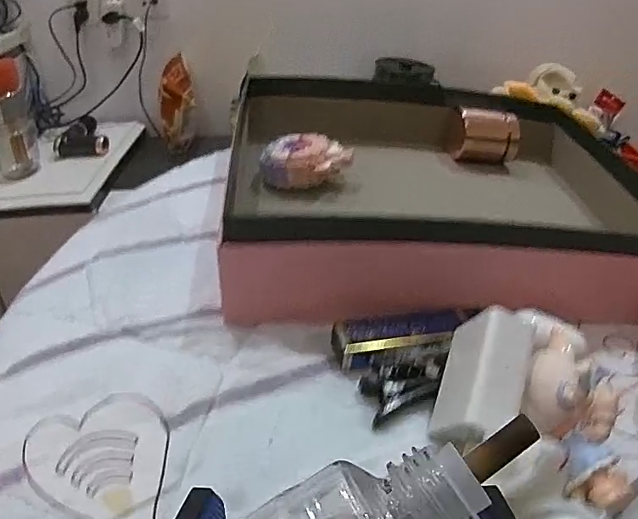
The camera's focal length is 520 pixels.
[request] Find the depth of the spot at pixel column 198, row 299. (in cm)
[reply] 26.7 centimetres.
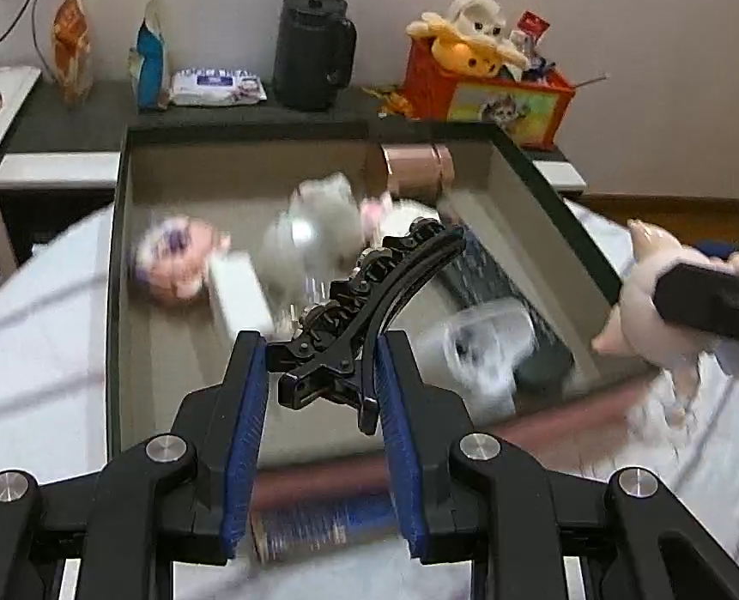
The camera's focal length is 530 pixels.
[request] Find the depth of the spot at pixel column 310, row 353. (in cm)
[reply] 12.8 centimetres.
